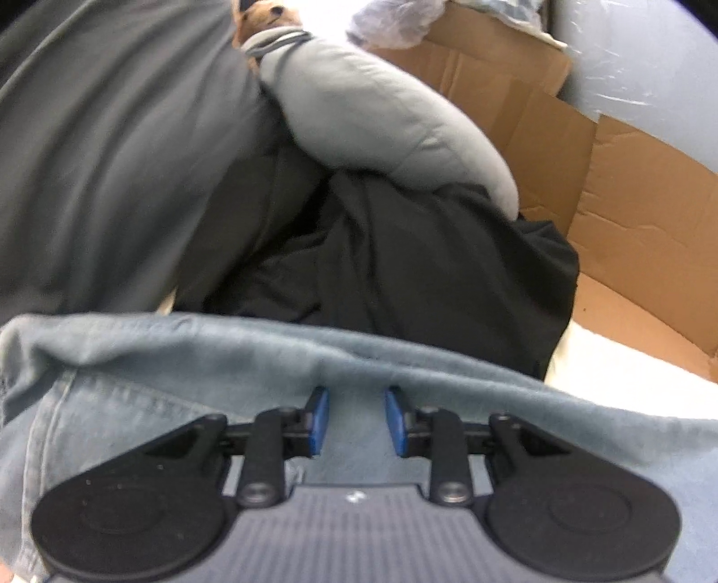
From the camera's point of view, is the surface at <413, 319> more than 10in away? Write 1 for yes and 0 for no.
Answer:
0
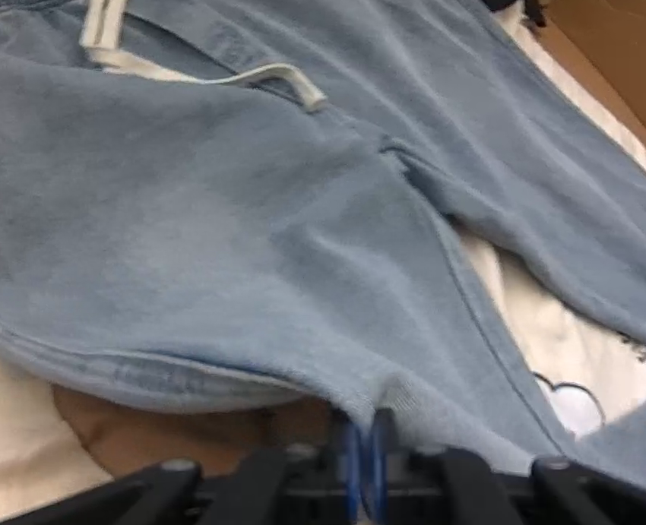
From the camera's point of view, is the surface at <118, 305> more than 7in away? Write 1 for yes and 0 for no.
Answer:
1
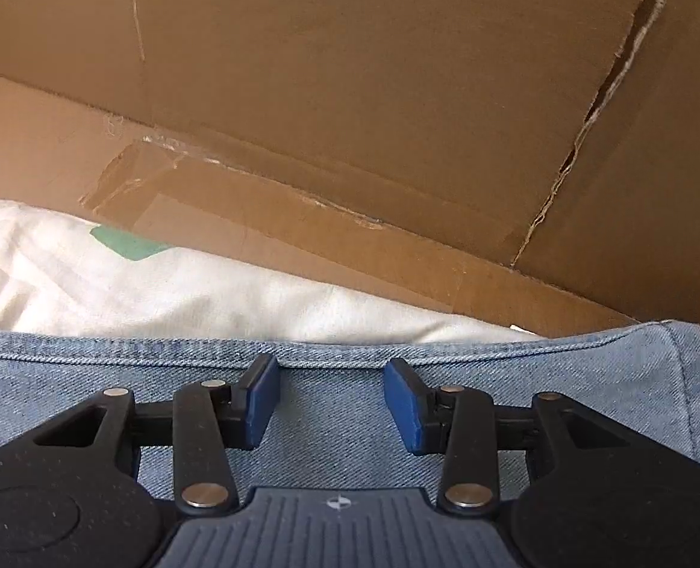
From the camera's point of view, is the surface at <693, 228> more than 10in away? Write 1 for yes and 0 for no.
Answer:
0
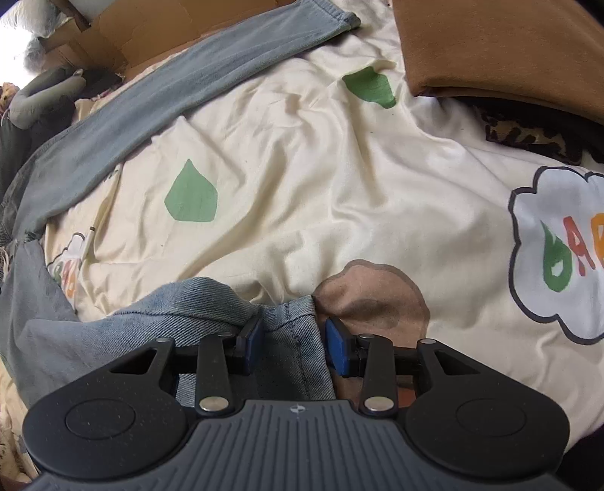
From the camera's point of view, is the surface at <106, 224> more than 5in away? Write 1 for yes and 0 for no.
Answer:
1
